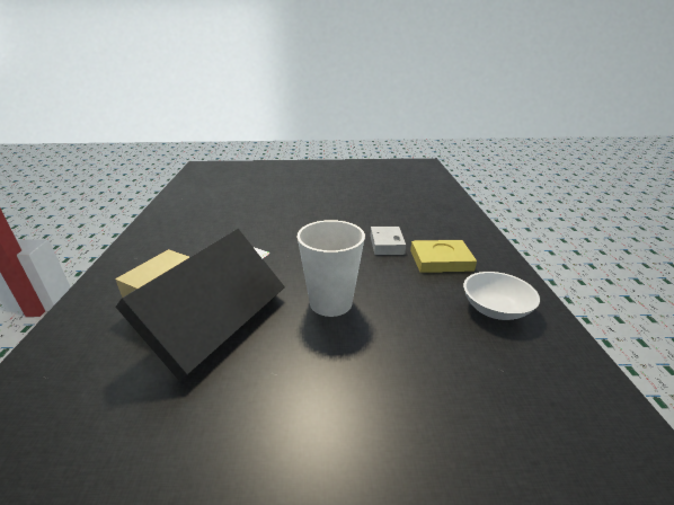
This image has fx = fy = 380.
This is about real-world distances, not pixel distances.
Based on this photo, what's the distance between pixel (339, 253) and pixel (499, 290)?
25 cm
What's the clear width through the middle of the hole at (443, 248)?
3 cm
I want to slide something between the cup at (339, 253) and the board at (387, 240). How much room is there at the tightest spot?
11 cm
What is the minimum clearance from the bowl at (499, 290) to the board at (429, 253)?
5 cm
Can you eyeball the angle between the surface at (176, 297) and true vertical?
44 degrees
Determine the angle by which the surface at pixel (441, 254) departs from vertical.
85 degrees
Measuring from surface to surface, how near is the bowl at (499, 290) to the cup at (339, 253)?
14 cm
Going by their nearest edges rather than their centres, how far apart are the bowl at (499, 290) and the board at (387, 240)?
13 cm
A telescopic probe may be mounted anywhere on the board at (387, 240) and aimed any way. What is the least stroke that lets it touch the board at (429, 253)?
1 cm
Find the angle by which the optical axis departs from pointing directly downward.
60 degrees
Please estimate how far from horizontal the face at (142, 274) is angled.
0 degrees
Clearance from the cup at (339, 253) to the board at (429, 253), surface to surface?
12 cm
